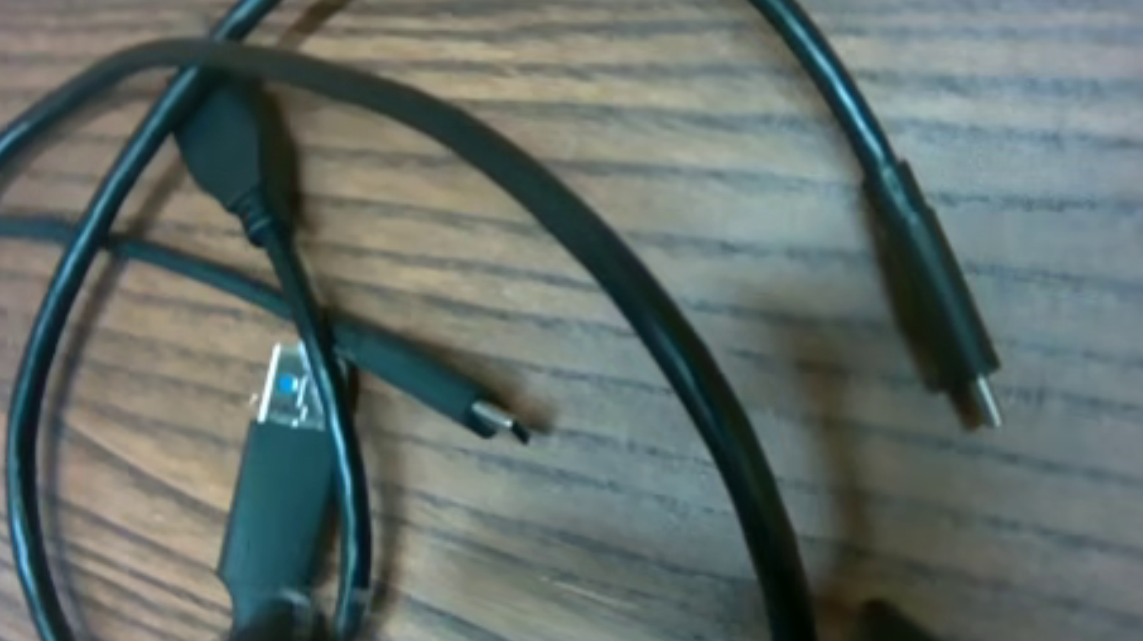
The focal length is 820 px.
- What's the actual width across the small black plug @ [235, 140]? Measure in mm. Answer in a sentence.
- Width-wise, the small black plug @ [235, 140] comes in at 17 millimetres.
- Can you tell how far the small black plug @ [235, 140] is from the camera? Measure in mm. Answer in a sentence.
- Looking through the camera, the small black plug @ [235, 140] is about 137 millimetres away.
